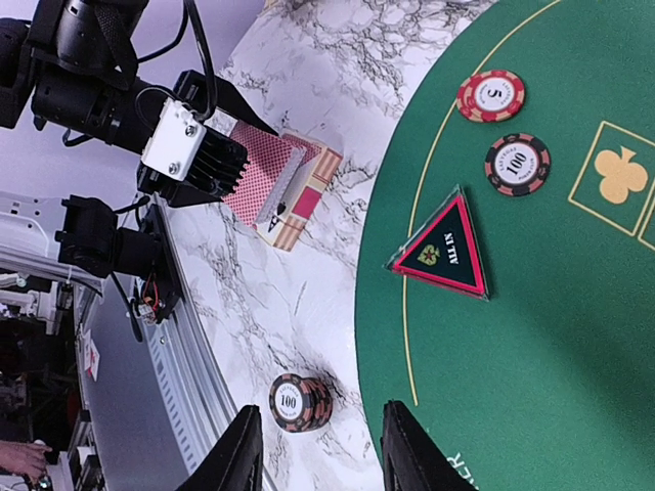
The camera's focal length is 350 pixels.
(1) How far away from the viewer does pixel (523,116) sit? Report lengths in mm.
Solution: I'd say 183 millimetres.
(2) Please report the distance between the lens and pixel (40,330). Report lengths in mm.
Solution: Around 2171 millimetres.
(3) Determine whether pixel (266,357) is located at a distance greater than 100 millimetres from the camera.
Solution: yes
